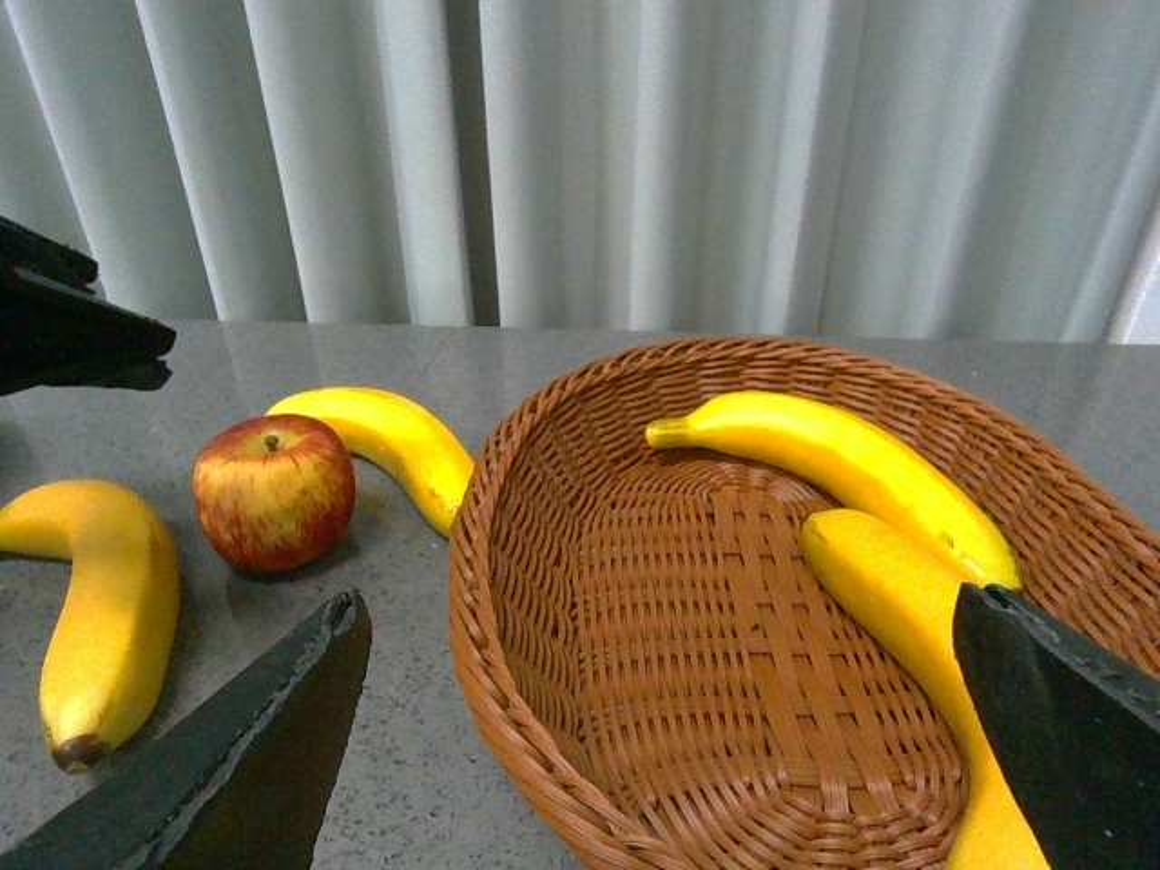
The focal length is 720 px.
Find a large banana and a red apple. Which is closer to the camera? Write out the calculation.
Large banana: pixel (794, 434), depth ≈ 37.8 cm
Red apple: pixel (272, 475), depth ≈ 32.4 cm
Comparison: 32.4 < 37.8
Closer to the camera: red apple
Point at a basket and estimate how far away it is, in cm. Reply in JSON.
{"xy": [666, 680], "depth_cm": 27.7}
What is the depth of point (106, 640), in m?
0.267
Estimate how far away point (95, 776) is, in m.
0.253
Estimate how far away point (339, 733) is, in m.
0.089
